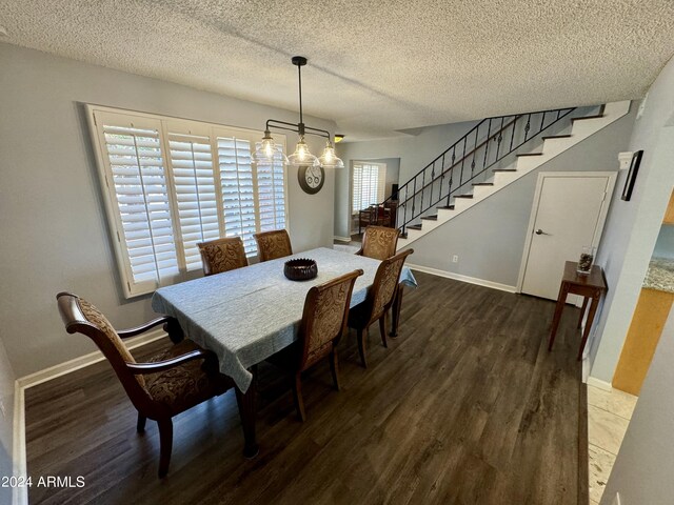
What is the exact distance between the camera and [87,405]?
1978 mm

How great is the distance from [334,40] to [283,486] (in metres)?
2.65

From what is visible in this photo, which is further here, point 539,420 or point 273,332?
point 539,420

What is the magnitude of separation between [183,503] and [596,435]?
99.3 inches

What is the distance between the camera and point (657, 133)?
1773 millimetres

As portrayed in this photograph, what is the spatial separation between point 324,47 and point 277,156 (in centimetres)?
81

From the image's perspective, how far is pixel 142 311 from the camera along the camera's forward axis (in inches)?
105

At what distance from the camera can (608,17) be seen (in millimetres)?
1429

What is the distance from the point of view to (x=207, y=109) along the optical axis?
2.81 m

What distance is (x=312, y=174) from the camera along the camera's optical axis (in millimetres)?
3986

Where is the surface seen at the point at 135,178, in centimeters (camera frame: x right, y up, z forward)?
(-177, 65, 237)

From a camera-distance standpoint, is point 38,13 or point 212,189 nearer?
point 38,13

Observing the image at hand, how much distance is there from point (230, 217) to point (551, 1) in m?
3.03

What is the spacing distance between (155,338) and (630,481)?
3480 millimetres

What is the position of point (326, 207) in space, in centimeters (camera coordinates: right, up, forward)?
(-16, 73, 438)

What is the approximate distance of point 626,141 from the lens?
121 inches

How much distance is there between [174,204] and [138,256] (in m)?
0.58

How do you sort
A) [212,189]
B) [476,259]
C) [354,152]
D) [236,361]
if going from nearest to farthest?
[236,361] < [212,189] < [476,259] < [354,152]

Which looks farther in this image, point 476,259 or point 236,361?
point 476,259

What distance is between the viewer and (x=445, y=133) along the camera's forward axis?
516 centimetres

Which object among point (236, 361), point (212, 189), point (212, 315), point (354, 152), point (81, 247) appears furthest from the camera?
point (354, 152)

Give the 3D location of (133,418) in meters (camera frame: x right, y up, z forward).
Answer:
(-1.42, -1.15, 1.88)

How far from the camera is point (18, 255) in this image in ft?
6.53
